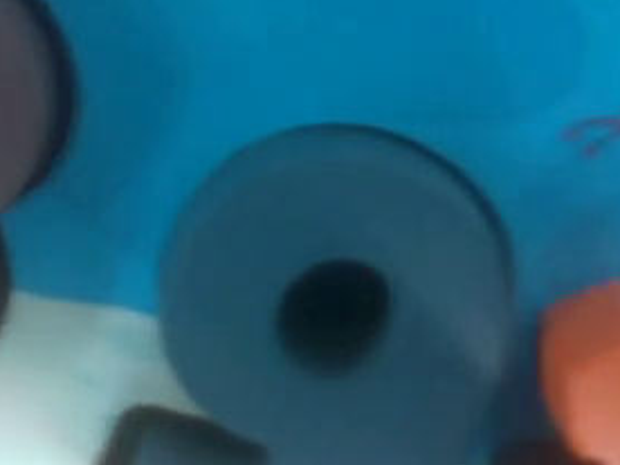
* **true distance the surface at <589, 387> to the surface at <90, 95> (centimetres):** 5
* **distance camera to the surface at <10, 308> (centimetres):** 12
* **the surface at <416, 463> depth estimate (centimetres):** 12
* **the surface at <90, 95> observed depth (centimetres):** 11
